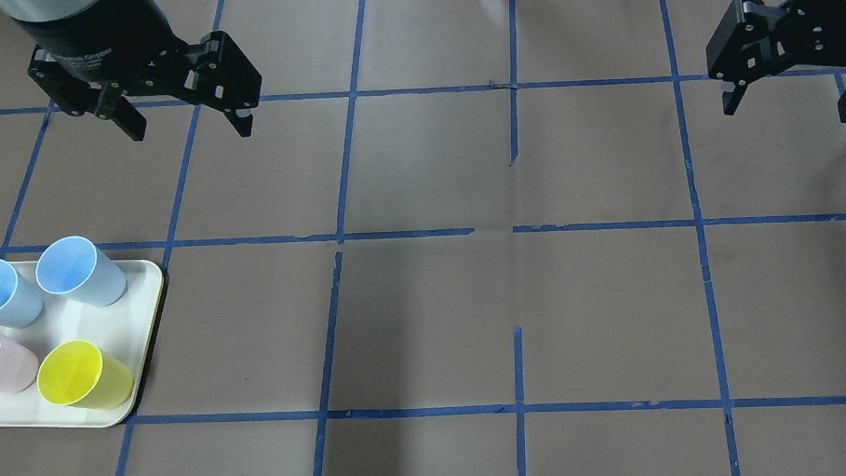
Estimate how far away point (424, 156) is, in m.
0.94
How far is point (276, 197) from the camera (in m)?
0.93
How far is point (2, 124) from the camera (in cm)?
100.7
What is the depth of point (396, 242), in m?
0.88
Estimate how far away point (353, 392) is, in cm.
80.4
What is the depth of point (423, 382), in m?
0.80
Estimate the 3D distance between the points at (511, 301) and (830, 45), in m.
0.50
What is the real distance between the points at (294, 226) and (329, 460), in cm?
32.1
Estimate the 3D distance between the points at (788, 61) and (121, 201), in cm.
89.8
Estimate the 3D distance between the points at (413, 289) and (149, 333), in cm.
34.6
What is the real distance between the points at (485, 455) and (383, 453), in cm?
12.0
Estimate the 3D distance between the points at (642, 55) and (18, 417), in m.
0.97
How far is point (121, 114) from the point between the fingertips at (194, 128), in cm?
5.3
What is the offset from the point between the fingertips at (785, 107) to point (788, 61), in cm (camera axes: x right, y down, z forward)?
-2.8, -1.8, -7.1
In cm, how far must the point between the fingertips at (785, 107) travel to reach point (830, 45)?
8.6
